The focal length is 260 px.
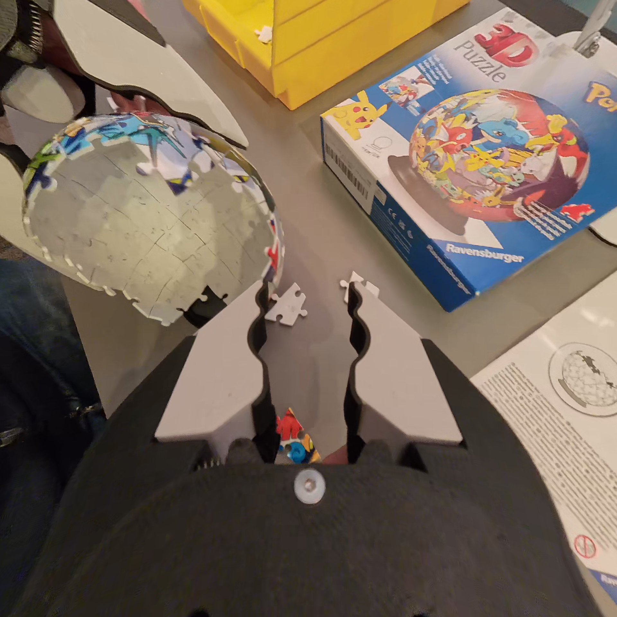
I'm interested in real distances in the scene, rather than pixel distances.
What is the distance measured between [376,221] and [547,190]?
0.116 m

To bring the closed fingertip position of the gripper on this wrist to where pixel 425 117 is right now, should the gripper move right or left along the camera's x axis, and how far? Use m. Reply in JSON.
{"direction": "right", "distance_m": 0.093}

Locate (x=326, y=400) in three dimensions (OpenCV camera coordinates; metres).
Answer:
(0.014, 0.071, 0.199)

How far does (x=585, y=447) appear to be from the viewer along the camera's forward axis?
0.572 feet

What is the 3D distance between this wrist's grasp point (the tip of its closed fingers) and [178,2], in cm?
51.4

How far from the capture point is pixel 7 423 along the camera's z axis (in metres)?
0.181

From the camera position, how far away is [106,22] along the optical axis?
11.6cm

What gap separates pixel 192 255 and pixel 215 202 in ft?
0.130

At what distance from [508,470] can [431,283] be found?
0.169 meters

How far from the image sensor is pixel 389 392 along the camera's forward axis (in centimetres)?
7.3

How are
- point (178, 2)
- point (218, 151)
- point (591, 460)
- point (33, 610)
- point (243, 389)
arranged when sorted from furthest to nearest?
1. point (178, 2)
2. point (591, 460)
3. point (218, 151)
4. point (243, 389)
5. point (33, 610)

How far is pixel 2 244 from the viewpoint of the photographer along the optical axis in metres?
1.150

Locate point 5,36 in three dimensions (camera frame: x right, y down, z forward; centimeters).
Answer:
(-12.5, -11.2, 10.7)

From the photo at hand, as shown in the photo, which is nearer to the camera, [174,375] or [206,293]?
[174,375]

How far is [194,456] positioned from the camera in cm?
5.8

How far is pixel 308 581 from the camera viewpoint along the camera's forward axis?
0.039 metres

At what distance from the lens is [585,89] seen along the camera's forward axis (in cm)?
19.4

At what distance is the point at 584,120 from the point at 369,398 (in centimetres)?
26.9

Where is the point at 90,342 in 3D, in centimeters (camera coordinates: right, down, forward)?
(-19.3, 3.0, 22.9)

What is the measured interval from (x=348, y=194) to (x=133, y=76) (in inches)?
6.88

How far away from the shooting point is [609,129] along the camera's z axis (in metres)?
0.183

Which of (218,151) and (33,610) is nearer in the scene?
(33,610)

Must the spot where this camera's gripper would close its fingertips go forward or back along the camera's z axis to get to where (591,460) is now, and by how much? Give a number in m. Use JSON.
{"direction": "forward", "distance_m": 0.020}

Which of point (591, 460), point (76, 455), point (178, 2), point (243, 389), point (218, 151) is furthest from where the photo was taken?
point (178, 2)

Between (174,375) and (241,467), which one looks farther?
(174,375)

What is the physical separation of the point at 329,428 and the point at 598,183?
249 millimetres

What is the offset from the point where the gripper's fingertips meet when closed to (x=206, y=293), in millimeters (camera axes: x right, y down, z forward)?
(-76, 4, 40)
